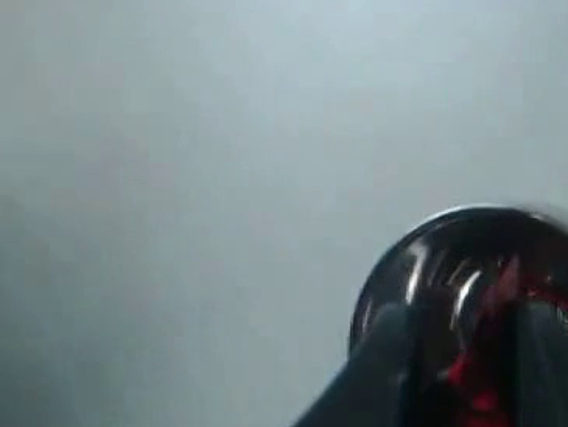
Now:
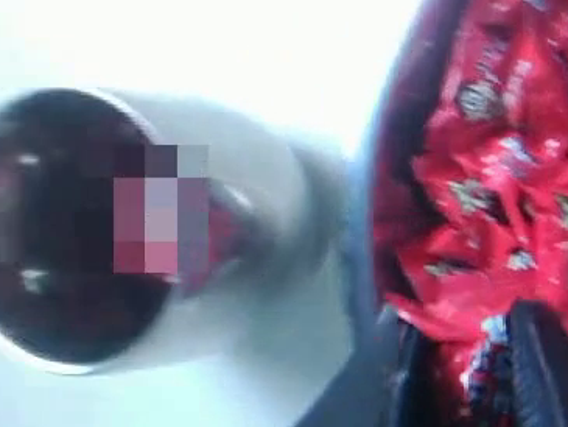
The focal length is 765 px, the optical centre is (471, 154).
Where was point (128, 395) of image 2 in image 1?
out of view
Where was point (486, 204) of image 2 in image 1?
out of view
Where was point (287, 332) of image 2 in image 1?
out of view
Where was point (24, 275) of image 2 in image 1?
hidden
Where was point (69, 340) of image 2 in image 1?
out of view
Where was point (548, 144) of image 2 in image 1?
out of view
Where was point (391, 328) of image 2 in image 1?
on the gripper
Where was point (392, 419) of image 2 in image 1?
on the gripper
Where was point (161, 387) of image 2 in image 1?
out of view
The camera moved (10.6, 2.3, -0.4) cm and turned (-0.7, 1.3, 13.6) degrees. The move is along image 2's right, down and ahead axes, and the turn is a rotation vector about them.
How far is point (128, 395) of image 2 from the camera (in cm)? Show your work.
Same point in image 1: out of view, so can't triangulate
Estimated depth ≈ 26.3 cm
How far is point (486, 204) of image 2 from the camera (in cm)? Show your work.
Same point in image 1: out of view, so can't triangulate
Estimated depth ≈ 21.6 cm
